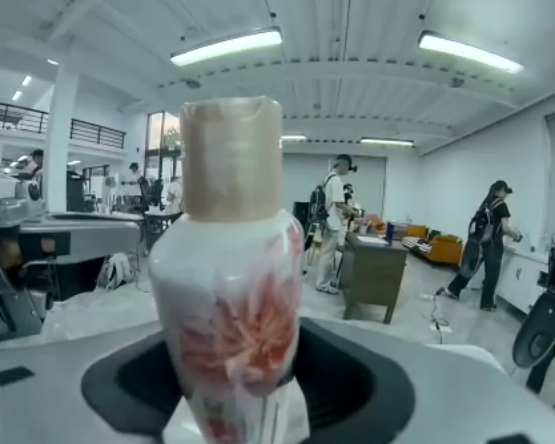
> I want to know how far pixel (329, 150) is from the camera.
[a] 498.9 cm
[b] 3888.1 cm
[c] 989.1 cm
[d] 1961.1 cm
a
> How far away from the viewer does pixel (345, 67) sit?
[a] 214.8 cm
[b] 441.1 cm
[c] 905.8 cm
a
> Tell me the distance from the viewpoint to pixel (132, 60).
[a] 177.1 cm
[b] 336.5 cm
a
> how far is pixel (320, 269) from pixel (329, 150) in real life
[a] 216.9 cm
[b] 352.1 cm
b
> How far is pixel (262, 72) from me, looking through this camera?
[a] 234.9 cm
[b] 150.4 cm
a
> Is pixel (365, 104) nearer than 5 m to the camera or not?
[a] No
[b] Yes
b
